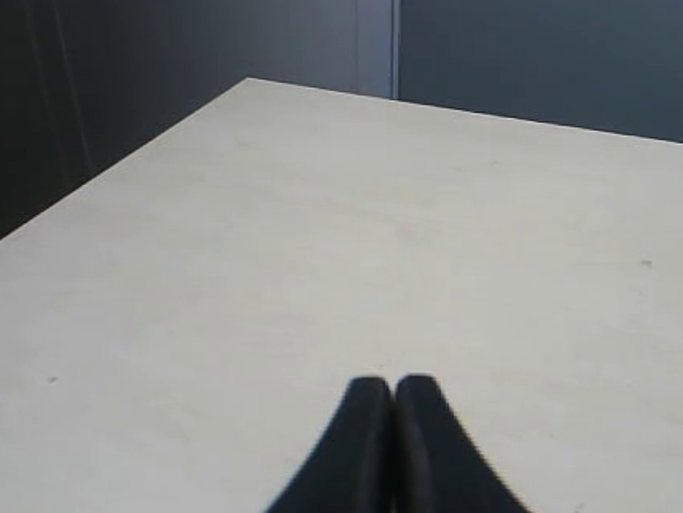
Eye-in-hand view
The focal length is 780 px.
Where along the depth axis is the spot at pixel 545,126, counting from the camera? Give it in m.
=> 0.714 m
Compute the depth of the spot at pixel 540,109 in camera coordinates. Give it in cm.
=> 104.4 cm
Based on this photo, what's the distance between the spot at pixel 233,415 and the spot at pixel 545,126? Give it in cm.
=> 44.5 cm
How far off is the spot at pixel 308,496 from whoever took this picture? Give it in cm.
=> 8.3 cm
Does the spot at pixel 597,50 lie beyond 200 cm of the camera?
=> Nope
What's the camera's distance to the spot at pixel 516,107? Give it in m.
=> 1.055 m
